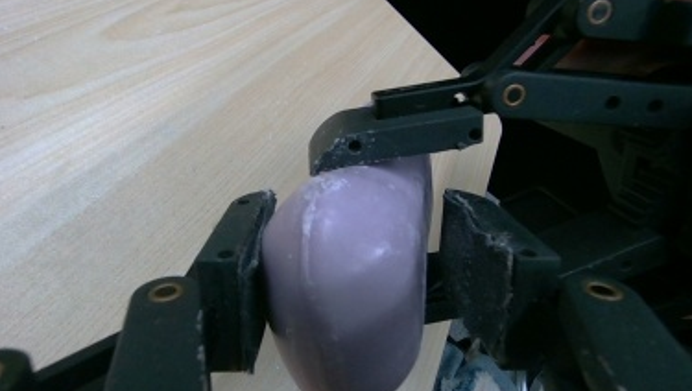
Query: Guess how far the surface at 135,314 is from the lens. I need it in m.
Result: 0.060 metres
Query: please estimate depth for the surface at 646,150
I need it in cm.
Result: 11.9 centimetres
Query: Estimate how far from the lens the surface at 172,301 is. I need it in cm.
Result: 6.3 centimetres
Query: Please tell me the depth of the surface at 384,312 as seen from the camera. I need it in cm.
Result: 7.3 centimetres
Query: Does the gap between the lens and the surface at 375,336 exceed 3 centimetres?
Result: Yes
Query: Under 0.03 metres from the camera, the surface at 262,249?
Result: No
